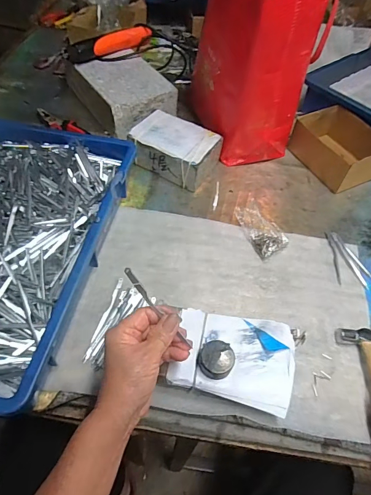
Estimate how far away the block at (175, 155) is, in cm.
65.0
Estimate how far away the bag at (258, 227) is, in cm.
56.8
